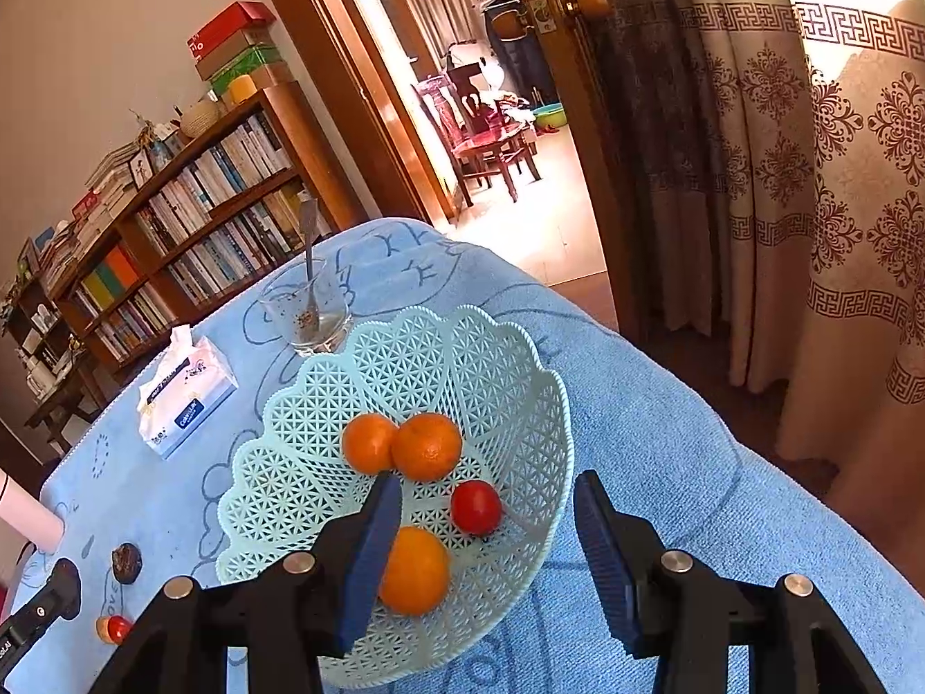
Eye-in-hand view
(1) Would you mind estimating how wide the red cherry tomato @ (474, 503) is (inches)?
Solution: approx. 1.0 inches
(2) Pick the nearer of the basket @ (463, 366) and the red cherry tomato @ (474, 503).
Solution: the red cherry tomato
